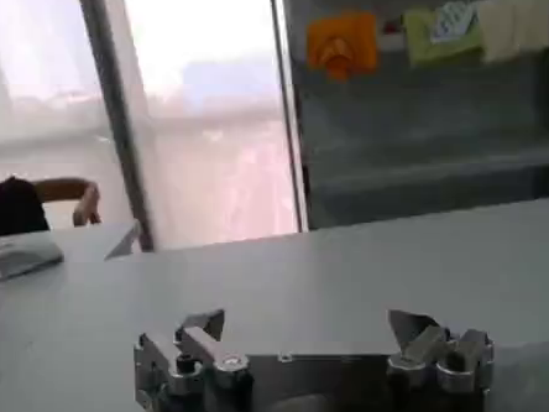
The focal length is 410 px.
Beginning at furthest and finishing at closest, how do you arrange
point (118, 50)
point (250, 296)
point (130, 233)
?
point (118, 50) > point (130, 233) > point (250, 296)

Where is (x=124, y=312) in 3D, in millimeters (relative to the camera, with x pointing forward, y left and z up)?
(470, 173, -123)

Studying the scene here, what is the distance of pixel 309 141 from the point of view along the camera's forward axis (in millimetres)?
1487

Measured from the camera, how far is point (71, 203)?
5.703 feet

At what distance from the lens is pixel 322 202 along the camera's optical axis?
1513 mm

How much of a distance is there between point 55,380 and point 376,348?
0.290m

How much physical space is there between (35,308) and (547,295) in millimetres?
578

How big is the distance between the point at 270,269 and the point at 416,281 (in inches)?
7.14

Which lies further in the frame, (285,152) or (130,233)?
(285,152)

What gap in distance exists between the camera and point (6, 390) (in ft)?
1.189

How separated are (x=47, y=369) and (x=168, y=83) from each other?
1.421 meters

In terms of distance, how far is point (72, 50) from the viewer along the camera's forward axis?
5.343 ft

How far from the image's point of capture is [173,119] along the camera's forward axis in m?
1.677

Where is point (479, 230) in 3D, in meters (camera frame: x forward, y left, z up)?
(0.552, -0.281, -0.034)

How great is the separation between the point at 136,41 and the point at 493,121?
1.381 meters

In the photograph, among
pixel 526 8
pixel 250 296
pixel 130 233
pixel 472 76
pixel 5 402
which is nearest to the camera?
pixel 5 402

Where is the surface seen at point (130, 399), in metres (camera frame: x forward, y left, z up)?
(0.331, 0.118, -0.158)

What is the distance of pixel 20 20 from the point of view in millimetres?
1599

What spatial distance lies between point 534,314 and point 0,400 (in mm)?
479

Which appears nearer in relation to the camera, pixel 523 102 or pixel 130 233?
pixel 130 233

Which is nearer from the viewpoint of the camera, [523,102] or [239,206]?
[523,102]

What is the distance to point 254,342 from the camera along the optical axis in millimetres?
381

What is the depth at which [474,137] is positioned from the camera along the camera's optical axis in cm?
139.7
